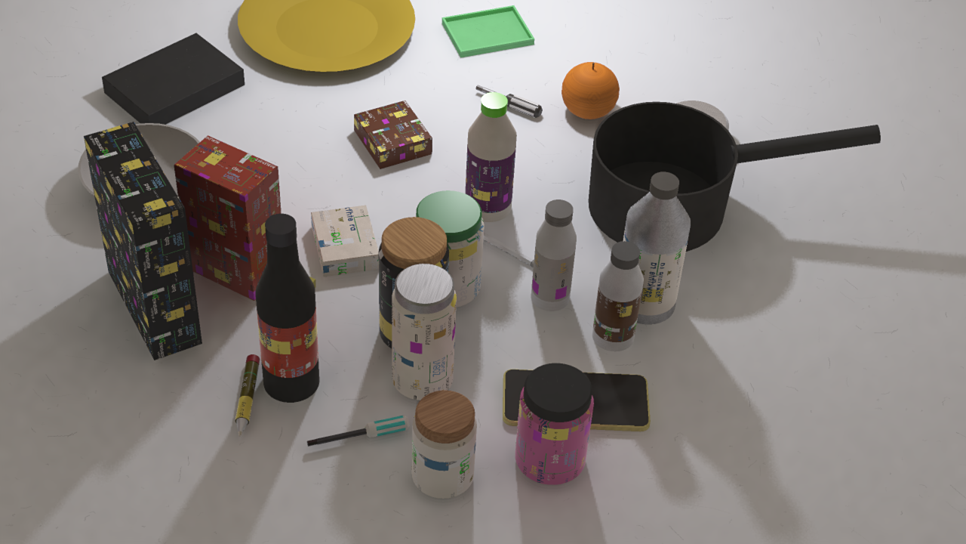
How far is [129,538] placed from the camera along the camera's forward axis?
1.501 m

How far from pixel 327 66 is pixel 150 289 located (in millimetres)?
531

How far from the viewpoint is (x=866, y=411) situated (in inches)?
65.19

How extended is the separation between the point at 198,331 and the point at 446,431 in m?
0.343

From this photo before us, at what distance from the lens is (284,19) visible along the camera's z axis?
2107 mm

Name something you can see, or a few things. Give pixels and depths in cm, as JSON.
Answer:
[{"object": "pot", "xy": [687, 156], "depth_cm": 190.6}, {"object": "plate", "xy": [326, 31], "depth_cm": 209.1}]

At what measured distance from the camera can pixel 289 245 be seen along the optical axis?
149.2 cm

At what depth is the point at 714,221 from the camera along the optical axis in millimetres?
1814

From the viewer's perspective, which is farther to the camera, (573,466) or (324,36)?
(324,36)

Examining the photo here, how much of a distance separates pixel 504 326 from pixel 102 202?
45.8cm

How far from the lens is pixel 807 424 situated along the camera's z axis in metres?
1.640

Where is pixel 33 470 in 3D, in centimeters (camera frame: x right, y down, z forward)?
(-45.4, 20.0, 155.4)

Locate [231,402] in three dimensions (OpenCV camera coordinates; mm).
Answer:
(-266, 138, 1628)

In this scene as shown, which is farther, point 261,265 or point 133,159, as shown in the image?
point 261,265

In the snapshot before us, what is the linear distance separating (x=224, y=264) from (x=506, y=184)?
0.343 metres

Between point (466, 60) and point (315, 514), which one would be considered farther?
point (466, 60)

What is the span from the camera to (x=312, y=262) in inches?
70.12

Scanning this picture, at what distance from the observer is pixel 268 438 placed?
5.235 ft
